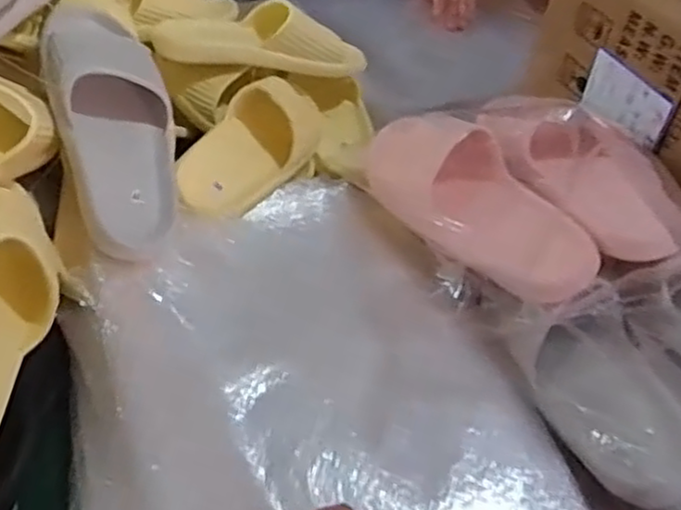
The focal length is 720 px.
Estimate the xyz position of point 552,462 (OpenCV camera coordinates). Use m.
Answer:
(0.153, 0.151, 0.565)

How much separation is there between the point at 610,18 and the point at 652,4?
1.80 inches

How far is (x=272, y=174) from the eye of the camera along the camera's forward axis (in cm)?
72.6

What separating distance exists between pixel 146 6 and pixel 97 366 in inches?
17.21

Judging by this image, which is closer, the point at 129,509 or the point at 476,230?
the point at 129,509

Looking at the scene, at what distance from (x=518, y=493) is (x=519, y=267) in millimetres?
171

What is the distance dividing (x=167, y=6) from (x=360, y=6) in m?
0.358

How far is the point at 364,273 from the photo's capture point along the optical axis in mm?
657

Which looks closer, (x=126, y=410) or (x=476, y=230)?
(x=126, y=410)

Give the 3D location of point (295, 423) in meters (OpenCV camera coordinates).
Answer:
(-0.038, 0.128, 0.565)

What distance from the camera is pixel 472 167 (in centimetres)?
63.0

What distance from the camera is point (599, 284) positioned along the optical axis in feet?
1.916

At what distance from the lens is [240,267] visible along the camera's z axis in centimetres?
65.6

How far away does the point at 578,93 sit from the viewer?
0.770m

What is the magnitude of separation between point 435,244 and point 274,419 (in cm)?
20.8

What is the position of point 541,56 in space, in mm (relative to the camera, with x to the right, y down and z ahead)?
(222, -224, 816)

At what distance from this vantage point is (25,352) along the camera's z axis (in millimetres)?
535

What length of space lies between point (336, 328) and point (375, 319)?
34 millimetres

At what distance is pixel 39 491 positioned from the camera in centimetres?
54.5

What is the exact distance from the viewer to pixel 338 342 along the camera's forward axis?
625 mm
